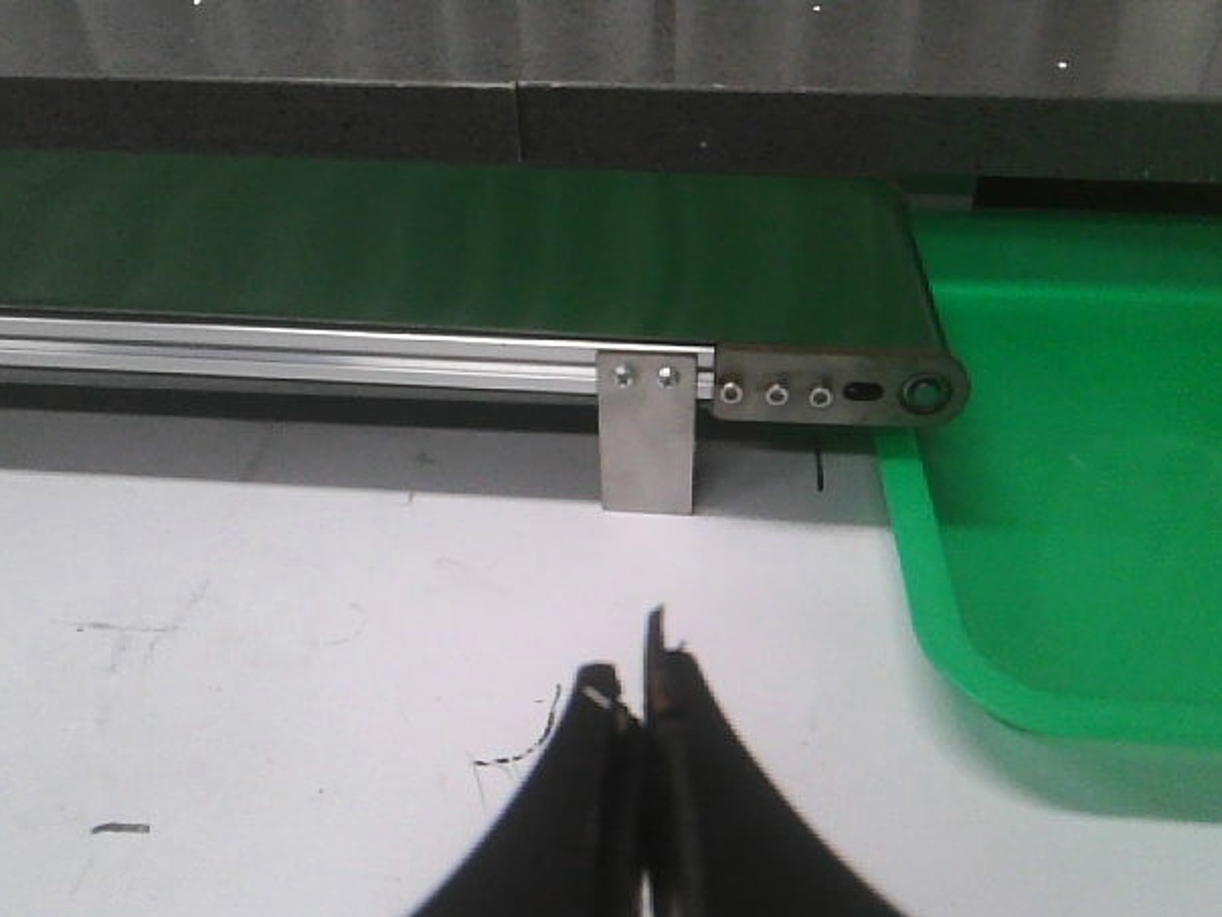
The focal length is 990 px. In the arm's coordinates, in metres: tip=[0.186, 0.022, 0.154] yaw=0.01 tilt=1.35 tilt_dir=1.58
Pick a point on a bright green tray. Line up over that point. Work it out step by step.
Bright green tray: pixel (1093, 488)
Spot straight below the gripper: below the image
Error right in the image: about 0.167 m
Error up in the image: about 0.224 m
Image right, in the arm's axes = (cos(yaw), sin(yaw)) = (cos(0.01), sin(0.01)) = (1.000, 0.010)
Image up, in the arm's axes = (-sin(yaw), cos(yaw)) = (-0.010, 1.000)
Move = error right * image right + error up * image up = 0.167 * (1.000, 0.010) + 0.224 * (-0.010, 1.000) = (0.165, 0.226) m
Target = tip + move = (0.186, 0.022) + (0.165, 0.226) = (0.351, 0.248) m
Length of the move = sqrt(0.165^2 + 0.226^2) = 0.280 m
Lined up before the move (within 0.02 m)? 0.280 >= 0.02, so no
